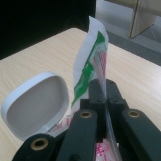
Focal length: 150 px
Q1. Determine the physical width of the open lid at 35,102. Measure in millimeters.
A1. About 74 millimeters.

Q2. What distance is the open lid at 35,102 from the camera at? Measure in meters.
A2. About 0.155 meters.

